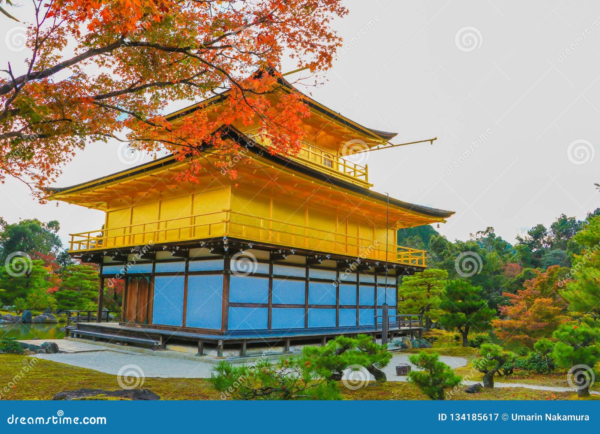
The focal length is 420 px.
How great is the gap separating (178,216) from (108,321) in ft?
28.7

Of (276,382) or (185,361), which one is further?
(185,361)

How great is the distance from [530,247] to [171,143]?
54796 millimetres

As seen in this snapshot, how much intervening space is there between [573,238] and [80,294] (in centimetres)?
3193

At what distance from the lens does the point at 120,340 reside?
1567cm

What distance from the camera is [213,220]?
49.9 feet

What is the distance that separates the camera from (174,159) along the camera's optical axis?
14.0m

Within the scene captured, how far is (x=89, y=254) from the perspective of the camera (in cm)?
1883

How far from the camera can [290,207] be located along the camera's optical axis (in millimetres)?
17266

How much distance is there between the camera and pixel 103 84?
29.4ft

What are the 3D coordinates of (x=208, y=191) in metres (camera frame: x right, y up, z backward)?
(-3.42, 0.95, -15.63)

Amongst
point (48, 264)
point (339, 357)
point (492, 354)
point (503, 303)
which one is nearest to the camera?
point (339, 357)

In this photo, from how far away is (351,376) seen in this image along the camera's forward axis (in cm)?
1030

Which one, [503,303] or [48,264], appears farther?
[48,264]

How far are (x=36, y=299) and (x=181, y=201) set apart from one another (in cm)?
2476

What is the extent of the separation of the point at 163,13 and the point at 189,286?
9.88m

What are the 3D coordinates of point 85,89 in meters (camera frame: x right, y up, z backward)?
(-4.30, 2.56, -8.38)

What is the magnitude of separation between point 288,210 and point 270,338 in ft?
17.2

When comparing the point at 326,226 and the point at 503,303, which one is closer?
the point at 326,226

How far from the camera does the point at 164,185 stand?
16.7m

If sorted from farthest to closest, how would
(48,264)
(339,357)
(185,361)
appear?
(48,264)
(185,361)
(339,357)

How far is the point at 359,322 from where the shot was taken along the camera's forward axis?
774 inches

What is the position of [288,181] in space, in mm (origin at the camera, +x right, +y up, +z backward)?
(-425, 1354, -16047)
